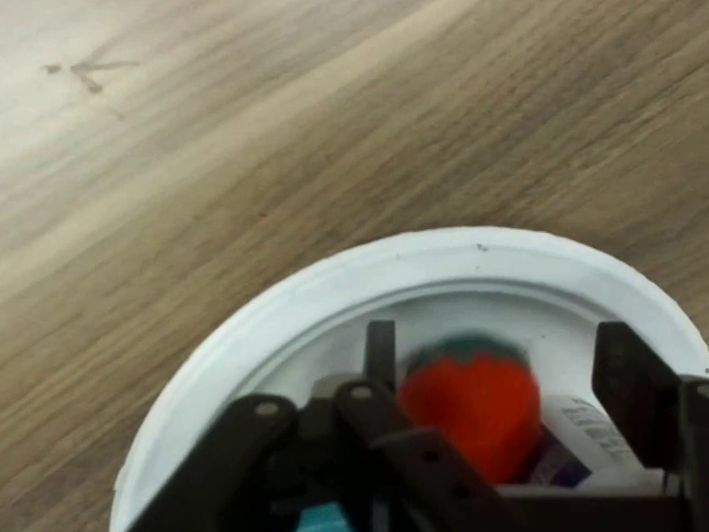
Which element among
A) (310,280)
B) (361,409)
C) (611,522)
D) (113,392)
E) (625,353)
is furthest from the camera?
(113,392)

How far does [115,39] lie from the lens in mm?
175

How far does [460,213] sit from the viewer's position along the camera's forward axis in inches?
7.84

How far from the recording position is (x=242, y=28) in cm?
17.8

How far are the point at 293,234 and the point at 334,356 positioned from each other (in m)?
0.043

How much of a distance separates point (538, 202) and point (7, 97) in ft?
0.538

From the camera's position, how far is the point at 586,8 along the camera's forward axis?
7.49 inches

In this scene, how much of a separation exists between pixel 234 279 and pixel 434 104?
85 millimetres

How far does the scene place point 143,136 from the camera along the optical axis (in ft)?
0.594

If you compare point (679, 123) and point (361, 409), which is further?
point (679, 123)

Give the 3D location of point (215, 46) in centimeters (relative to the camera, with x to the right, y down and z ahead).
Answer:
(-4.0, -6.4, 17.9)

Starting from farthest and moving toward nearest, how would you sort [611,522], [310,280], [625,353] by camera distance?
[310,280] → [625,353] → [611,522]

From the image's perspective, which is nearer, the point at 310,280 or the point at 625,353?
the point at 625,353

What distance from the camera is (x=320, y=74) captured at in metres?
0.184

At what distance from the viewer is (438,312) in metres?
0.200

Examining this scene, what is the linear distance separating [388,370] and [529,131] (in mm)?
105

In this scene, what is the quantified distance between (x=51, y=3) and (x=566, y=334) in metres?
0.188

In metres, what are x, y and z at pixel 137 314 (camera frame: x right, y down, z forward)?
(-0.068, 0.015, 0.192)

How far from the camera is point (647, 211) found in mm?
209

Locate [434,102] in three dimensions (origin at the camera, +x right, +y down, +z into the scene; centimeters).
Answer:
(2.6, -5.2, 19.0)

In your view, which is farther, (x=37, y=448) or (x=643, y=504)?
(x=37, y=448)

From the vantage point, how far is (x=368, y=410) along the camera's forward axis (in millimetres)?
116

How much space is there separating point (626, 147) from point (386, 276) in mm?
98
